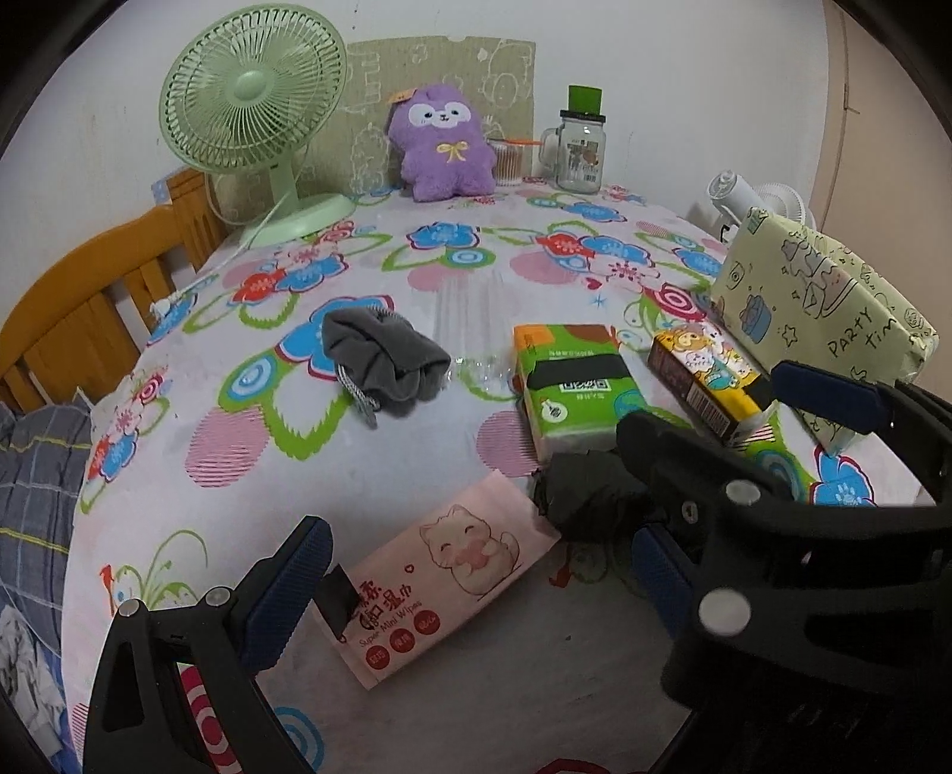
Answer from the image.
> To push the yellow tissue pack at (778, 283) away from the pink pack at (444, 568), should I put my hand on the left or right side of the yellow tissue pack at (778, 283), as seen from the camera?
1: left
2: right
1
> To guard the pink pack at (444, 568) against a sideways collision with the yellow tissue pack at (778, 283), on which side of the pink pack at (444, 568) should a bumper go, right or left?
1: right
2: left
1
